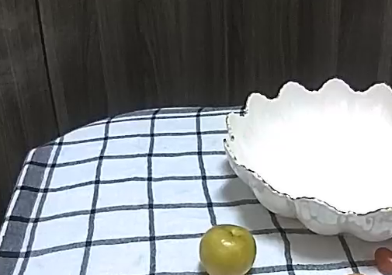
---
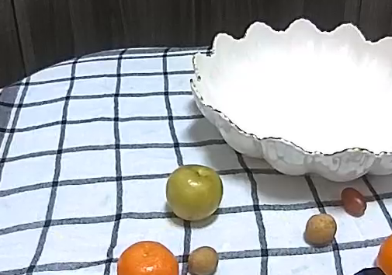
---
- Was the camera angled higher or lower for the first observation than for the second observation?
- higher
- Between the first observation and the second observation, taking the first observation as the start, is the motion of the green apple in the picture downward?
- no
